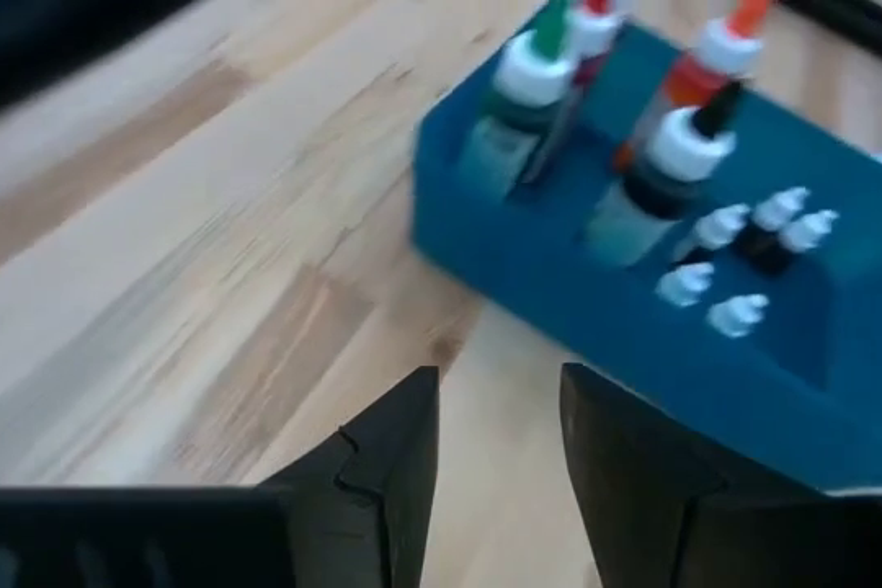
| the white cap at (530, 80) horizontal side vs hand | right |
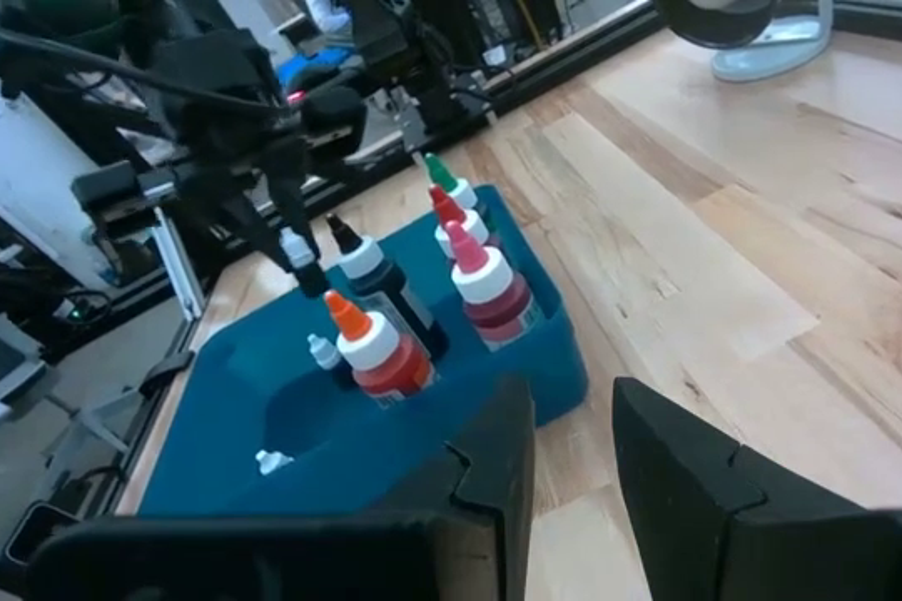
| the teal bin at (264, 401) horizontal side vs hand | left |
